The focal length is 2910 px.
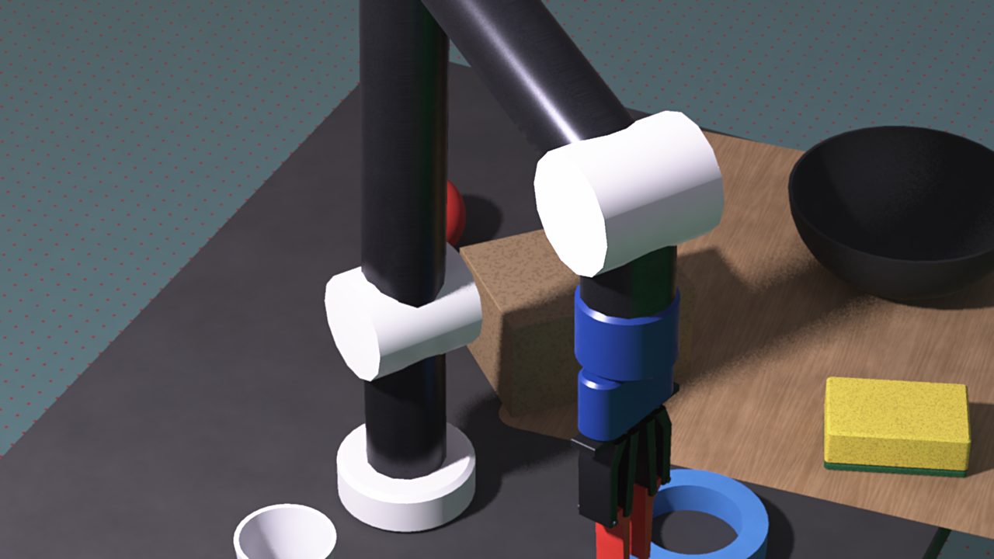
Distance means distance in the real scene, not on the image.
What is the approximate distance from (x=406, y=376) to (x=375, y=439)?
7.0 cm

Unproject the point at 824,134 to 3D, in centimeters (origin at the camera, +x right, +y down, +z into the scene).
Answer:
(46.0, -20.3, 409.0)

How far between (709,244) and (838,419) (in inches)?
11.25

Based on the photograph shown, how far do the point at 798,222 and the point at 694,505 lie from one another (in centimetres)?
29.7

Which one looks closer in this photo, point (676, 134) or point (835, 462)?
point (676, 134)

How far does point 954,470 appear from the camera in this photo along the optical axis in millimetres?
2169

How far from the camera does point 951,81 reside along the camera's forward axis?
13.790 feet

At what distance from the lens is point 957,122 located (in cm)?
411.7

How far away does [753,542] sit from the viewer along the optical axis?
207.8cm

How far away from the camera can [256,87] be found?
418.2 centimetres

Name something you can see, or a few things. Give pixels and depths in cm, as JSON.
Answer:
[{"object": "bowl", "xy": [898, 210], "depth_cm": 242.9}]

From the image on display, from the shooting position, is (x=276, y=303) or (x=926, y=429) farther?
(x=276, y=303)

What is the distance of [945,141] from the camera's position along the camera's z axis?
2416 millimetres

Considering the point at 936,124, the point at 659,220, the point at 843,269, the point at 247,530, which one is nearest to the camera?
the point at 659,220

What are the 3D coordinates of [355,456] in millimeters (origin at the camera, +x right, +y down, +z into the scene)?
(-104, 130, 2135)

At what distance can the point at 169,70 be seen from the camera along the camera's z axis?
13.836ft

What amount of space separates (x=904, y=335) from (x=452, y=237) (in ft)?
1.219

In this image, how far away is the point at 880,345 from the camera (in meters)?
2.302
